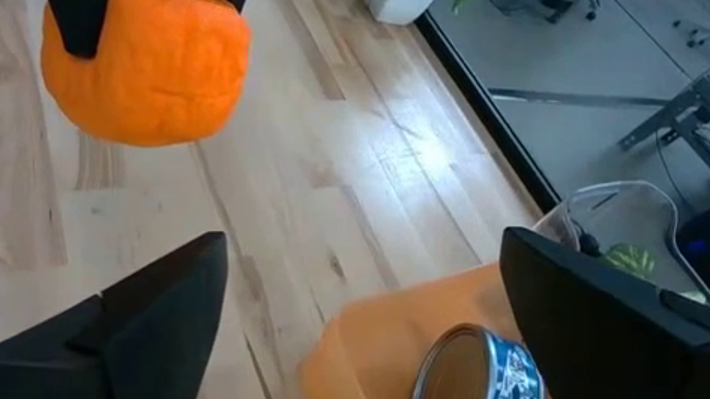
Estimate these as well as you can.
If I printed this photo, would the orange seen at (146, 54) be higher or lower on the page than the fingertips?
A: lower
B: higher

B

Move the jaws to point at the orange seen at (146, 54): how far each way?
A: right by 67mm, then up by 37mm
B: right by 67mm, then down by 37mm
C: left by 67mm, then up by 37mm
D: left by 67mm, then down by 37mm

C

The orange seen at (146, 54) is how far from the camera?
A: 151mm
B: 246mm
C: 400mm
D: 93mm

A

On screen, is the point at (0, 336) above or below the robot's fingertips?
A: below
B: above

A

